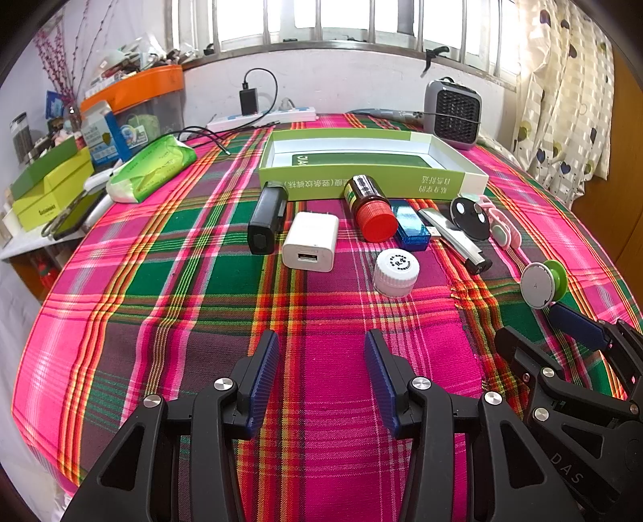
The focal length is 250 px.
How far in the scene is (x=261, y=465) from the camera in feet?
0.27

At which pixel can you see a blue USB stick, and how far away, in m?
(410, 229), 0.171 m

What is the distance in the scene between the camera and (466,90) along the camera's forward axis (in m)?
0.30

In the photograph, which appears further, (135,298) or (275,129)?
(275,129)

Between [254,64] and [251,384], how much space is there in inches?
28.22

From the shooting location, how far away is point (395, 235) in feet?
0.60

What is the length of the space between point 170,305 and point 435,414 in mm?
158

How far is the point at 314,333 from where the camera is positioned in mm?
130

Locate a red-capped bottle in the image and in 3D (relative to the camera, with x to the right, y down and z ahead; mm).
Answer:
(369, 208), at (34, -45, 167)

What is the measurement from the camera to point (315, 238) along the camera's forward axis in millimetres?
154

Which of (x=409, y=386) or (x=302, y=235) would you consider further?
(x=302, y=235)

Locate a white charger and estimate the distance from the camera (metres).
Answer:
(310, 240), 0.152 metres

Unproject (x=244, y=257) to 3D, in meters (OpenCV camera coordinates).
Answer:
(-0.054, -0.012, 0.172)

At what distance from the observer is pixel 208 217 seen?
0.21 meters

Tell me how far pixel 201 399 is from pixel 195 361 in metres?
0.06

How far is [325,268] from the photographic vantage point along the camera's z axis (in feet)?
0.52

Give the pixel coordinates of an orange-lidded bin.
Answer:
[136, 97]

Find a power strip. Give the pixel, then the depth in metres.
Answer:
(286, 116), 0.467 metres

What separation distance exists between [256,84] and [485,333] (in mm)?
715

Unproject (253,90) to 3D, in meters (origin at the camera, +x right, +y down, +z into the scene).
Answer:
(-0.151, -0.410, 0.428)

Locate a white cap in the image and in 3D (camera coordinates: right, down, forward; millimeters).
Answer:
[395,266], at (43, -4, 139)

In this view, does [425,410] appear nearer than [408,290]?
Yes

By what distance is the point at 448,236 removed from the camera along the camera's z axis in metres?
0.17
